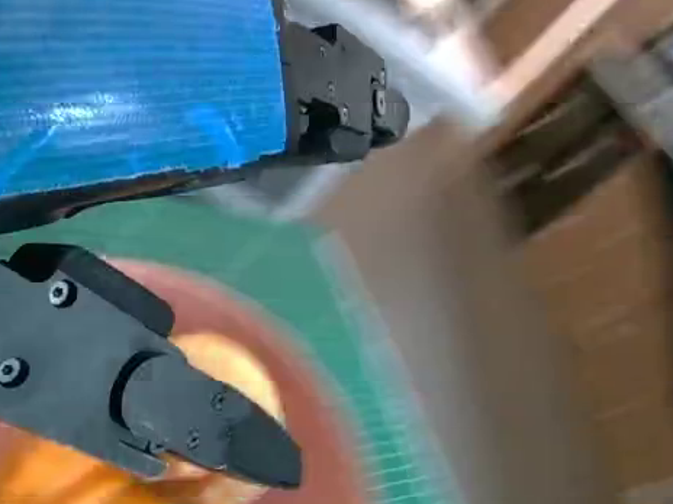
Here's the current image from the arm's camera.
- How much depth separates point <624, 423> from point <598, 142>? Tell me briefly.
- About 58 centimeters.
- Which one is more distant from the lens: point <644, 299> or point <125, 203>? Answer in a sentence.
- Point <644, 299> is further.
- what depth is point <547, 41> at
Tell me briefly.
- Around 324 centimeters.
- I want to know how far point <431, 339> is from the camera. Answer in a sentence.
- Its depth is about 189 centimeters.
- how far apart point <431, 339> and point <598, 142>
Tell me briefly.
- About 134 centimeters, straight-line.
- How far is point <665, 469> from me, looking through this camera? Tell me briefly.
- Looks like 187 centimeters.
